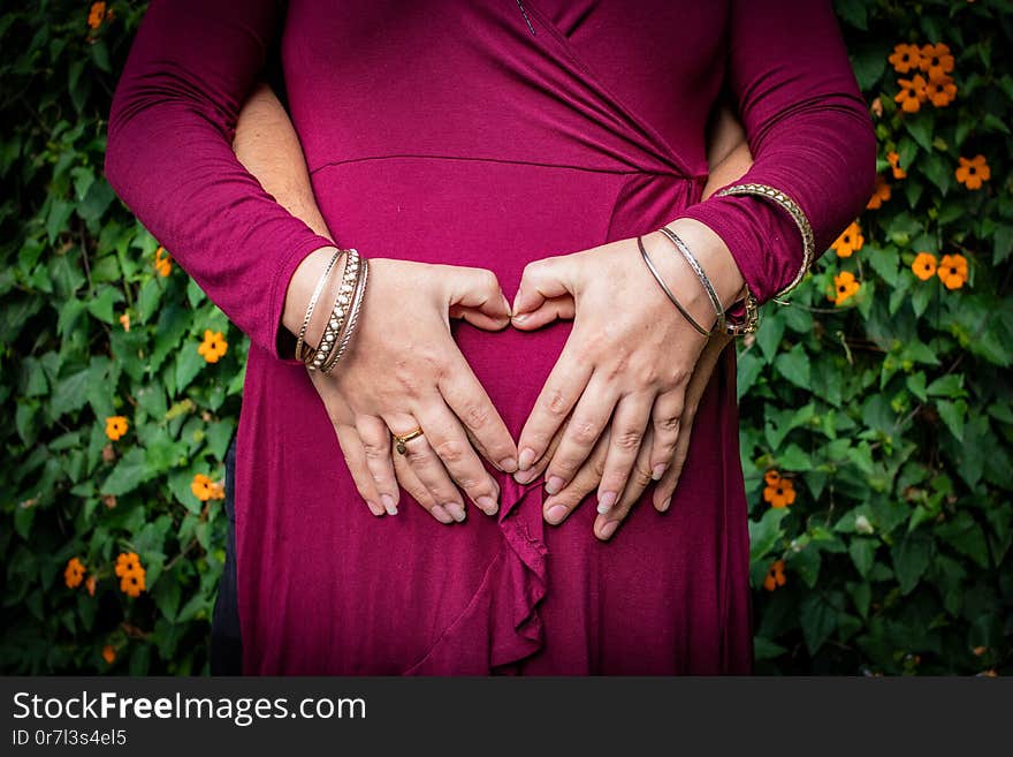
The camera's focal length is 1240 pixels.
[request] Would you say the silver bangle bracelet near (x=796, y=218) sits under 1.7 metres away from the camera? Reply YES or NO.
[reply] YES.
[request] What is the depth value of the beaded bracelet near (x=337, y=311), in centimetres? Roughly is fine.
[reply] 71 centimetres.
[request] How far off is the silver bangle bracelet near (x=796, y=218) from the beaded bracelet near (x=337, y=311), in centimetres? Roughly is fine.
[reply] 28 centimetres.
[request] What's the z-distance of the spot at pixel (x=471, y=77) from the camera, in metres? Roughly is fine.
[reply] 0.77 metres.
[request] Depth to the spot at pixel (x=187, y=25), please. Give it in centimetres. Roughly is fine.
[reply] 78 centimetres.
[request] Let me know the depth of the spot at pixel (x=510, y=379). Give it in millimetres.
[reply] 758 millimetres.
